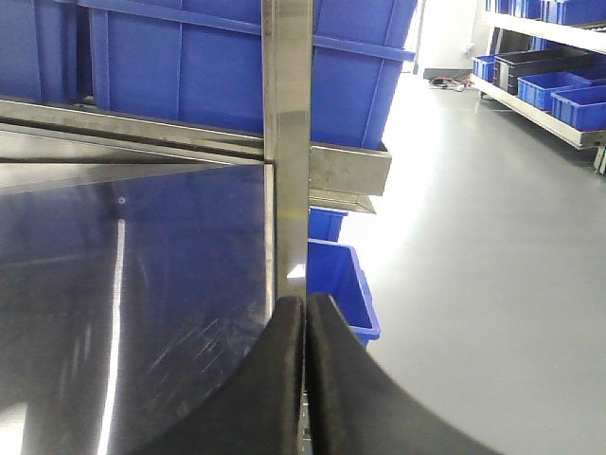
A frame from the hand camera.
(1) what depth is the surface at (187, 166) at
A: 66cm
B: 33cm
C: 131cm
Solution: A
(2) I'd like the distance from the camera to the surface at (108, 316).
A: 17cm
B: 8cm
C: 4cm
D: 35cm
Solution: D
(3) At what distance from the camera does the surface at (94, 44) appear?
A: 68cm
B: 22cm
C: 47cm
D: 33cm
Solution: A
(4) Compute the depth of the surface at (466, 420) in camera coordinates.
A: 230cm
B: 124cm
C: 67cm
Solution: B
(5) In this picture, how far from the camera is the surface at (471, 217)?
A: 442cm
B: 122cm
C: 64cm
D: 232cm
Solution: D
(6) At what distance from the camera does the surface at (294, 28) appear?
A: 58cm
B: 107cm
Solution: A
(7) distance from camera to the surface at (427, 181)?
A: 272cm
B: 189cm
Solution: A
